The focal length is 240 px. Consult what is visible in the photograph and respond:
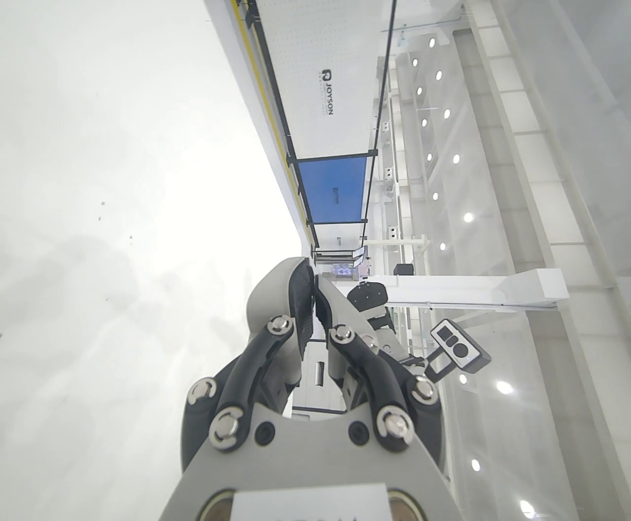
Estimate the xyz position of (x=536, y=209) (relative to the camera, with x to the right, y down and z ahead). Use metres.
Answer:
(3.441, -1.036, 3.353)

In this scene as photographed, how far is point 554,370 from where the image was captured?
122.52 inches

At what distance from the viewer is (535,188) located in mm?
3406

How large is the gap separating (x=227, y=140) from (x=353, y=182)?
2.715 m

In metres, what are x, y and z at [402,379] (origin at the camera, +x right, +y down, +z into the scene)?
(0.031, 0.036, 0.076)

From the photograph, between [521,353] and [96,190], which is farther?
[521,353]

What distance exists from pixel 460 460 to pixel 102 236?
19.690 feet

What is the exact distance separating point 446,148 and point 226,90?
6.195m

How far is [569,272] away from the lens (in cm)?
308.6

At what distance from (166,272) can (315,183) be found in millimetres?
2928

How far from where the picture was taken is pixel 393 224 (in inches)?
220.83

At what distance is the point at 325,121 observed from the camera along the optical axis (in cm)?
222.6

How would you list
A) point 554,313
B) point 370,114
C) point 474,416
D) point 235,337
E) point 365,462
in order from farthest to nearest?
point 474,416
point 554,313
point 370,114
point 235,337
point 365,462

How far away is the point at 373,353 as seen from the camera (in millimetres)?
82

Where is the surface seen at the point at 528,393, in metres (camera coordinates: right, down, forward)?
(3.141, 1.710, 3.147)

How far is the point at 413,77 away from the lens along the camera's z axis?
5495mm

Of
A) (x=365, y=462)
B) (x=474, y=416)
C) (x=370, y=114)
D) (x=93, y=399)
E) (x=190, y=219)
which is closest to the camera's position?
(x=365, y=462)

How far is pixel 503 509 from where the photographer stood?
10.303 ft

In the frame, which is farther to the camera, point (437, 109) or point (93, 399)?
point (437, 109)

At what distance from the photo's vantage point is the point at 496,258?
12.678 feet

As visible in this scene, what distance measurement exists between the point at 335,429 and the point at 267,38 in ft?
8.435

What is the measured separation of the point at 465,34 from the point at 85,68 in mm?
7342

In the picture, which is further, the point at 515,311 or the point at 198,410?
the point at 515,311
